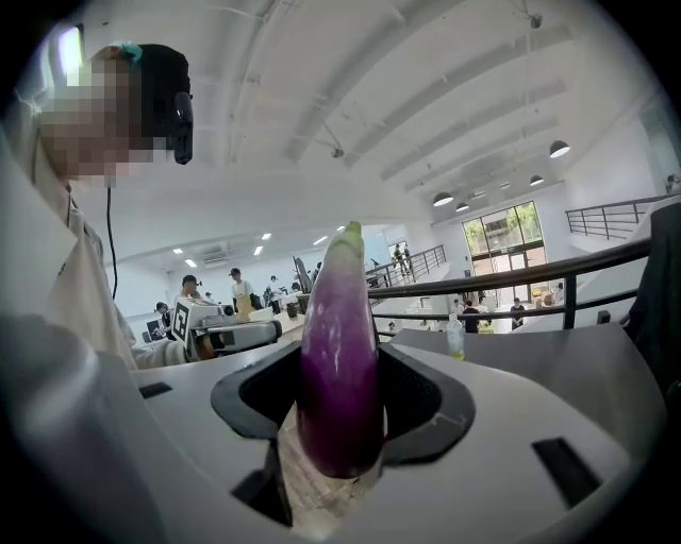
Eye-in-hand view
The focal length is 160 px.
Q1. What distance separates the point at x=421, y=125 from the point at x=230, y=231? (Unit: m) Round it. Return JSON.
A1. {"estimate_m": 4.3}

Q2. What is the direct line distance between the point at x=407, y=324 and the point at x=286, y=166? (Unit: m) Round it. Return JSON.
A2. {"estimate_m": 4.9}

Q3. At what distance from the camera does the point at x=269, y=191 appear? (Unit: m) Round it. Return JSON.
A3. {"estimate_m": 2.7}

